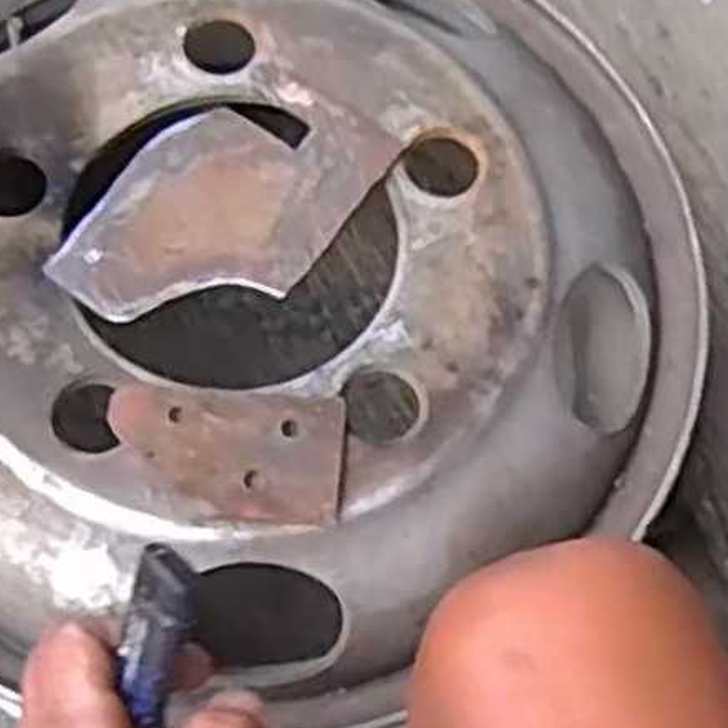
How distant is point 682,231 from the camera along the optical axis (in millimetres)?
632

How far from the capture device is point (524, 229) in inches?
22.93

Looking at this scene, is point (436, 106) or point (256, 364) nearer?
point (436, 106)

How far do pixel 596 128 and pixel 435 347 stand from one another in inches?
6.68

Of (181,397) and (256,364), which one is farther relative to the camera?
(256,364)

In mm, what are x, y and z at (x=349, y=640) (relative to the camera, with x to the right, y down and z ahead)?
(-6, 115, 524)

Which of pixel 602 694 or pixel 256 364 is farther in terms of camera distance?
pixel 256 364

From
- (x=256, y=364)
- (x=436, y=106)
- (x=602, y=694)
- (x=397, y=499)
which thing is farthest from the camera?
(x=256, y=364)

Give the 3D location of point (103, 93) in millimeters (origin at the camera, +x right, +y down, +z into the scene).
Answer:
(-123, -127, 598)

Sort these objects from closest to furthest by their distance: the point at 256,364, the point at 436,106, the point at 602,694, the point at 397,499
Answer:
the point at 602,694, the point at 397,499, the point at 436,106, the point at 256,364

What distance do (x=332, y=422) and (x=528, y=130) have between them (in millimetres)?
178

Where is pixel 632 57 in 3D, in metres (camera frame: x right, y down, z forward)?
(0.177, -0.203, 0.885)

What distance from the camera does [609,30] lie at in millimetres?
889

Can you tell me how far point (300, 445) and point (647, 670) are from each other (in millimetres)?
174

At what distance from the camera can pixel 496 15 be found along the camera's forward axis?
0.670m

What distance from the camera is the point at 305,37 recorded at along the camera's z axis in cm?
62.0

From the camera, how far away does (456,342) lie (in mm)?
556

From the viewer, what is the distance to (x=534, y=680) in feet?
1.364

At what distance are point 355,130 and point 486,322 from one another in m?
0.110

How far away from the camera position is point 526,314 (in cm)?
56.5

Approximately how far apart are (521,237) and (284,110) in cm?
12.5

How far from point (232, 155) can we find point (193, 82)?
47 mm

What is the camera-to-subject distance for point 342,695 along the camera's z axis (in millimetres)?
533
